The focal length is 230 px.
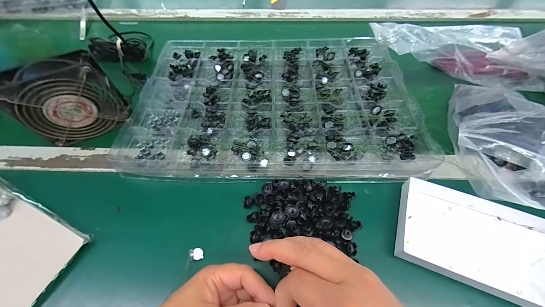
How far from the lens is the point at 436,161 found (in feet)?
0.991

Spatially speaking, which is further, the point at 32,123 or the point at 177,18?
the point at 177,18

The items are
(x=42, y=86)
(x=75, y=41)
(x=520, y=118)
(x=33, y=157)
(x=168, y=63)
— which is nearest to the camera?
(x=520, y=118)

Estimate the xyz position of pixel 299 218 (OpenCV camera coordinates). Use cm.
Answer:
(3.3, 8.0, 28.6)

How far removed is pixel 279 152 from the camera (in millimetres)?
342

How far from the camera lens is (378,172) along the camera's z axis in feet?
1.062

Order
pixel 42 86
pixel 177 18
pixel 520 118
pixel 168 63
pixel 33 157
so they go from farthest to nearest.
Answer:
1. pixel 177 18
2. pixel 168 63
3. pixel 33 157
4. pixel 42 86
5. pixel 520 118

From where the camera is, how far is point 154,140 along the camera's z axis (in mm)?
348

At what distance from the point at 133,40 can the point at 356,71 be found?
1.539ft

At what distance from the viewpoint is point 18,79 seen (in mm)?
310

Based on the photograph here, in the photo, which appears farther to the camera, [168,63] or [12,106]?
[168,63]

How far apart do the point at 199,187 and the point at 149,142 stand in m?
0.105

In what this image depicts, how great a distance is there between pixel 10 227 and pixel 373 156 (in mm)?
492

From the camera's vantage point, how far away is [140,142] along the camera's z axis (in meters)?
0.343

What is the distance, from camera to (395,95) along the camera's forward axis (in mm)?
395

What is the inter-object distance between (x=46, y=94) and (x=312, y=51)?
0.433 meters

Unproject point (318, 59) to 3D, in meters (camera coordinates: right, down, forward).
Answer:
(0.091, -0.185, 0.460)

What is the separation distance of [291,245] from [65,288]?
0.934 ft

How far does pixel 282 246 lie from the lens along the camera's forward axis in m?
0.178

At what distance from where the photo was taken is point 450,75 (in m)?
0.467

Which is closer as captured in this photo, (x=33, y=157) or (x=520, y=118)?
(x=520, y=118)

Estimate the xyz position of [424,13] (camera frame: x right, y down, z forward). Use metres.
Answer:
(0.387, -0.356, 0.591)

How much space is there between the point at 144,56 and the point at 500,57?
71.3 centimetres
